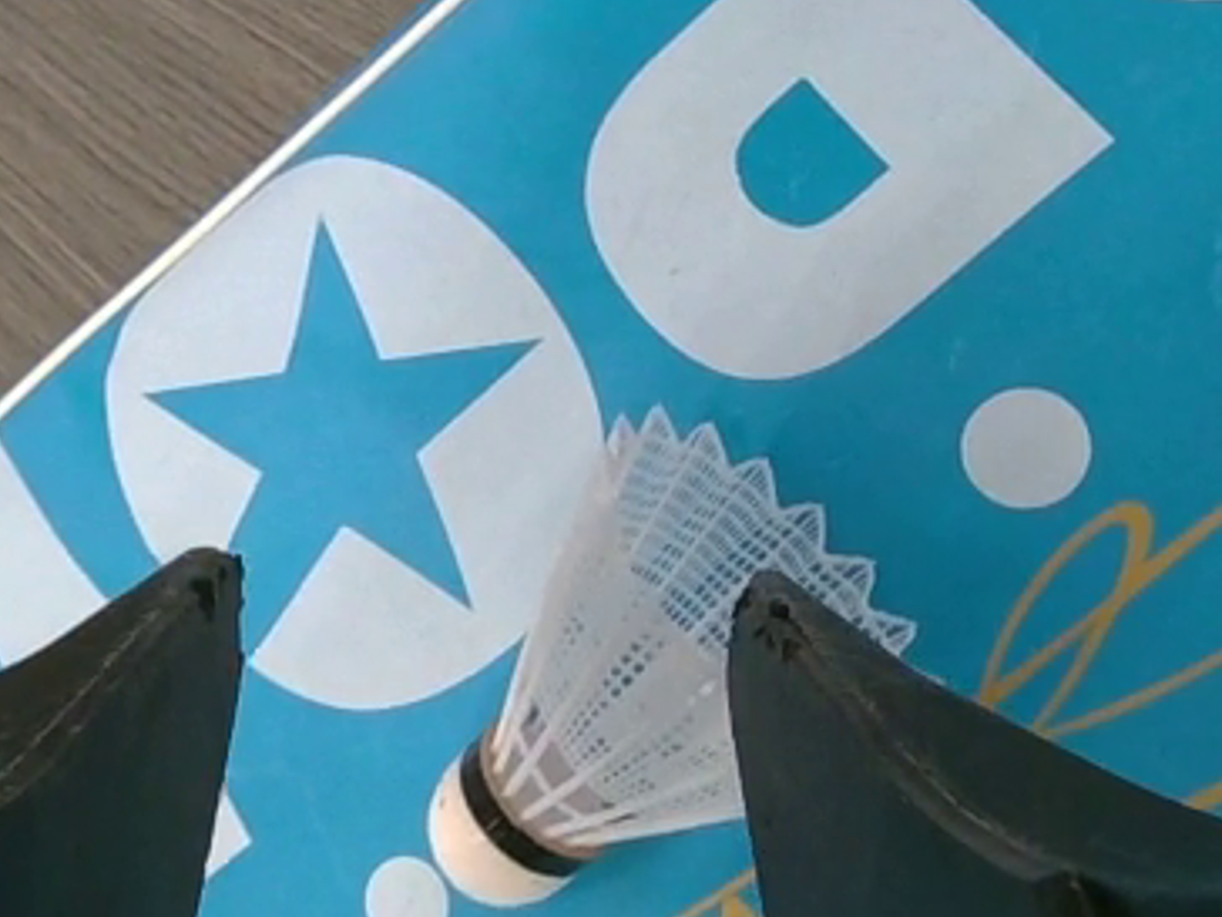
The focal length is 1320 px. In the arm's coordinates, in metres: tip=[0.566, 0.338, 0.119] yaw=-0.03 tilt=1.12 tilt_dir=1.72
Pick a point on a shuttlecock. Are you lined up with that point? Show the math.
Shuttlecock: pixel (649, 639)
Where the gripper would land, going straight down: (606, 624)
Gap right in the image: about 0.006 m
Gap up in the image: about -0.002 m
Image right, in the arm's axes = (cos(yaw), sin(yaw)) = (cos(-0.03), sin(-0.03)) = (1.000, -0.030)
Image up, in the arm's axes = (-sin(yaw), cos(yaw)) = (0.030, 1.000)
Move = gap right * image right + gap up * image up = 0.006 * (1.000, -0.030) + (-0.002) * (0.030, 1.000) = (0.006, -0.002) m
New position = tip + move = (0.566, 0.338) + (0.006, -0.002) = (0.572, 0.336) m
Distance to move = sqrt(0.006^2 + (-0.002)^2) = 0.006 m
Lined up (within 0.02 m)? 0.006 < 0.02, so yes
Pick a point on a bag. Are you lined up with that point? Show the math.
Bag: pixel (1035, 132)
Where the gripper would land, going straight down: (606, 624)
Gap right in the image: about 0.068 m
Gap up in the image: about 0.078 m
Image right, in the arm's axes = (cos(yaw), sin(yaw)) = (cos(-0.03), sin(-0.03)) = (1.000, -0.030)
Image up, in the arm's axes = (-sin(yaw), cos(yaw)) = (0.030, 1.000)
Move = gap right * image right + gap up * image up = 0.068 * (1.000, -0.030) + 0.078 * (0.030, 1.000) = (0.070, 0.076) m
New position = tip + move = (0.566, 0.338) + (0.070, 0.076) = (0.636, 0.414) m
Distance to move = sqrt(0.070^2 + 0.076^2) = 0.103 m
Lined up (within 0.02 m)? 0.103 >= 0.02, so no
